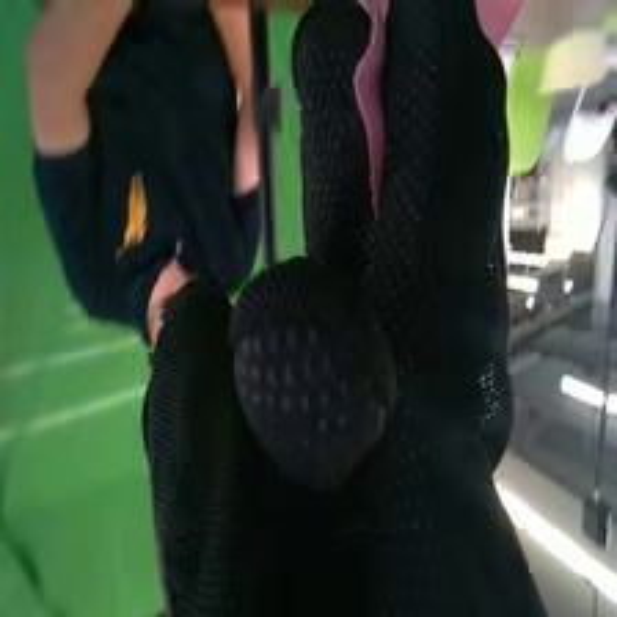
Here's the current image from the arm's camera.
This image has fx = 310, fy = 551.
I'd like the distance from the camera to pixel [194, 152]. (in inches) 28.5 in
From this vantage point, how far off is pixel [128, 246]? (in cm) 70.2 cm
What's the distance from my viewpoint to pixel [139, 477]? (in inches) 43.3 in
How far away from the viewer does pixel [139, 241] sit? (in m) 0.706 m
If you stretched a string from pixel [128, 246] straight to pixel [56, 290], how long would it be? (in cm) 40.1 cm
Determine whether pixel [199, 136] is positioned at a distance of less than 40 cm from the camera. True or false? False
